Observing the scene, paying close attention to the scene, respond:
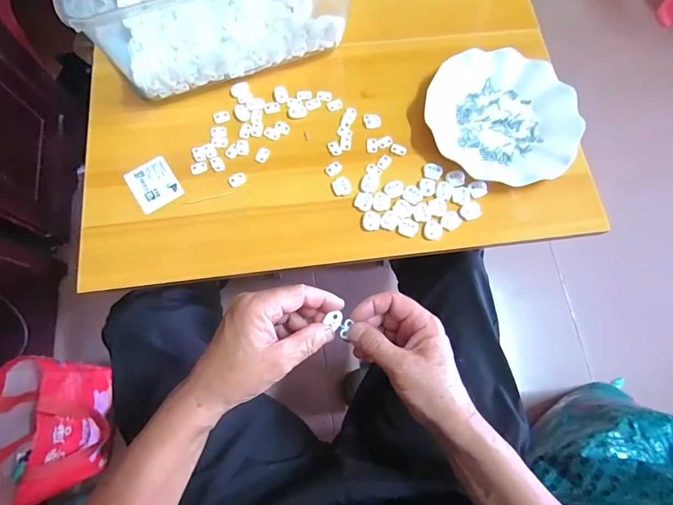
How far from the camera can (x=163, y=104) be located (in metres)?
0.478

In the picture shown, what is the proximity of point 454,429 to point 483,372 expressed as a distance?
0.183 metres

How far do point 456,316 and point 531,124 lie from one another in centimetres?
25.8

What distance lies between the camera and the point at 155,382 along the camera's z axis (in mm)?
460

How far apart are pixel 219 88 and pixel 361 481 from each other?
1.618ft

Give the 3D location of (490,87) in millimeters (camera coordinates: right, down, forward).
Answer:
(198, -211, 494)

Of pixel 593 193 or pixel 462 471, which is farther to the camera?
pixel 593 193

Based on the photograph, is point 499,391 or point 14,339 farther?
point 14,339

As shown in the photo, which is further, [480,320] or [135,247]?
[480,320]

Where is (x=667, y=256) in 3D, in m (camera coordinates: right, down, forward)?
(1.111, 0.014, 1.291)

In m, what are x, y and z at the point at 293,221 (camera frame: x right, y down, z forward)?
(-0.048, -0.035, 0.431)

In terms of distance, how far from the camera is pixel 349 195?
44.8 cm

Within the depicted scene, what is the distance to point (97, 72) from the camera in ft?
1.610

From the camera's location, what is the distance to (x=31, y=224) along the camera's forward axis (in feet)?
2.530

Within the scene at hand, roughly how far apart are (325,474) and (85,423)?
0.520 metres

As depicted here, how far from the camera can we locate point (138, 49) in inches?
18.84

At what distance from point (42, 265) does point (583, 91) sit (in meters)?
2.095

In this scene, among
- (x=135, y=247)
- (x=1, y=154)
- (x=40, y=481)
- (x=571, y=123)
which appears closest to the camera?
(x=135, y=247)

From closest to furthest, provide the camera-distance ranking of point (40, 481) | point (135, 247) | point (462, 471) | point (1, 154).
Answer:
point (462, 471)
point (135, 247)
point (40, 481)
point (1, 154)

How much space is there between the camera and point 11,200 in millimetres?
723

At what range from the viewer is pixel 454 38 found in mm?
482

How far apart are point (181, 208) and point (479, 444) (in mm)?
382

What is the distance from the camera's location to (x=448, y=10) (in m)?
0.648
